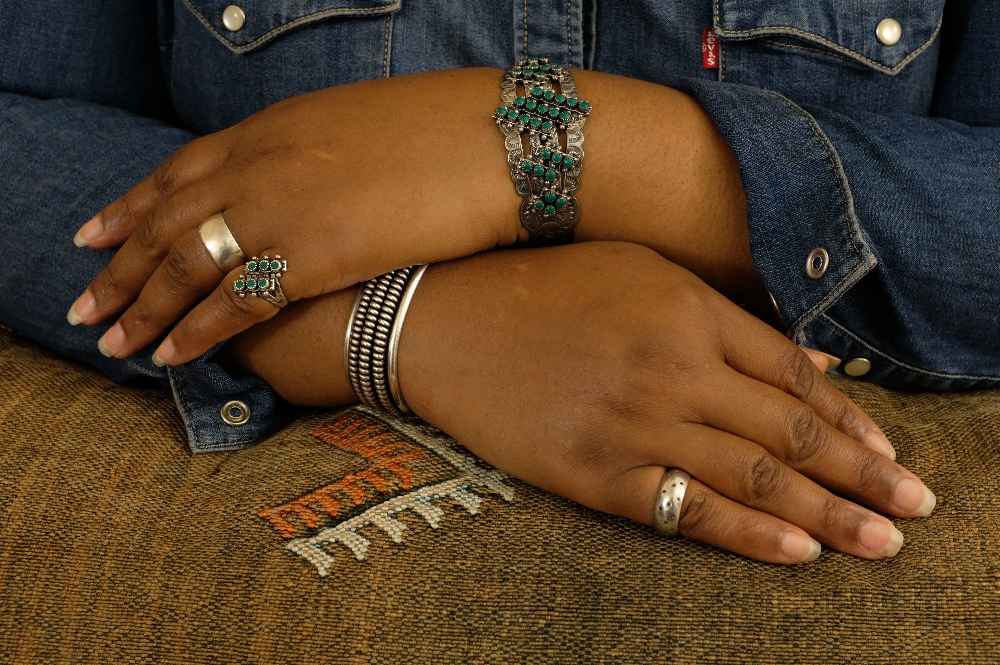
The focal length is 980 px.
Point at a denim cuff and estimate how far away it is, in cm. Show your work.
Position in the image: (788, 197)
Edges: (742, 85), (832, 303)
Apparent size = sqrt((832 - 742)^2 + (303 - 85)^2) = 236 px
True size ≈ 8.5 cm
Depth = focal length * true size / apparent size = 980 * 8.5 / 236 = 35.3 cm
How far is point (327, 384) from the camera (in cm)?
37.3
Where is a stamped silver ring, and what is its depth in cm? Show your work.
Position in the image: (670, 501)
Edges: (664, 534), (677, 469)
Apparent size = sqrt((677 - 664)^2 + (534 - 469)^2) = 66 px
True size ≈ 2.1 cm
Depth = focal length * true size / apparent size = 980 * 2.1 / 66 = 31.2 cm
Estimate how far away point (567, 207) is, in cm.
36.3
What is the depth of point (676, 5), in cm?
42.8
